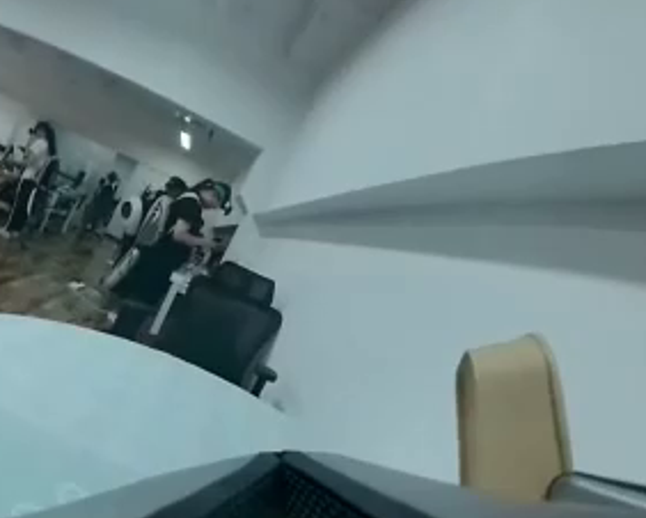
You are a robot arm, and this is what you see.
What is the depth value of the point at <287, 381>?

Maybe 55.0 inches.

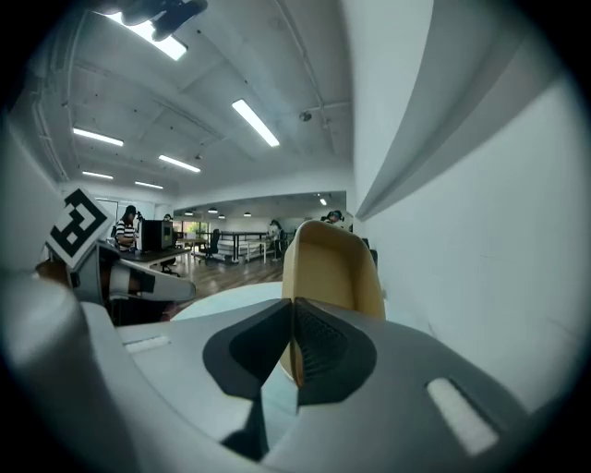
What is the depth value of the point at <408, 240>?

Maybe 27.3 inches.

